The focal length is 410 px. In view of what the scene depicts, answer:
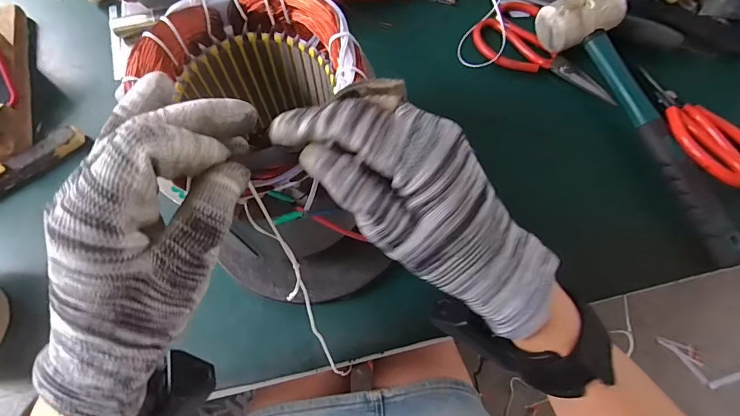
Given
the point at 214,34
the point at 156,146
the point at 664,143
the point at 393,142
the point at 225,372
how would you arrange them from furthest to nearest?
the point at 664,143 → the point at 225,372 → the point at 214,34 → the point at 393,142 → the point at 156,146

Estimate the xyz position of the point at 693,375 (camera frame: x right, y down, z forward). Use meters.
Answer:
(0.775, 0.404, 1.019)

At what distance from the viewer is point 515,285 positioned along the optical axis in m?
0.20

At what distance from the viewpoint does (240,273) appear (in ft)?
1.16

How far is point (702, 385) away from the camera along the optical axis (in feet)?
3.26

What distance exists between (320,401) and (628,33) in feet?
1.75

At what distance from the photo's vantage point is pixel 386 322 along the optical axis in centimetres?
35.7

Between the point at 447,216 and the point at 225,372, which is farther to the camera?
the point at 225,372

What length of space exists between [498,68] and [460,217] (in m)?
0.31

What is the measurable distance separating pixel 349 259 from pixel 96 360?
0.22m

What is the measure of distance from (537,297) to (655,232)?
0.814 ft

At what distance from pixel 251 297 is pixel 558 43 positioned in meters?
0.38

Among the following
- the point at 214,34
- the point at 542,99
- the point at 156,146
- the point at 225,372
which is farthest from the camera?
the point at 542,99

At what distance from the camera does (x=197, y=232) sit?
172 mm

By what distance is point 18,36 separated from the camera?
44.2 centimetres

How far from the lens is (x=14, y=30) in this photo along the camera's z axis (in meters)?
0.44

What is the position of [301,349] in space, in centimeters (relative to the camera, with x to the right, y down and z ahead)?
(-6.0, 12.2, 34.8)

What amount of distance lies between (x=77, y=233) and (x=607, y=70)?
1.463 ft

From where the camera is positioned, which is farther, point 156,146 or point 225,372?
point 225,372

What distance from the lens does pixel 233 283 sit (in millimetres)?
351

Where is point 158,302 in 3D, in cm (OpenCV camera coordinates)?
(-8.9, 3.9, 16.5)

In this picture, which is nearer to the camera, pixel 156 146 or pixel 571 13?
pixel 156 146

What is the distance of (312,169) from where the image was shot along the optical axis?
191 millimetres
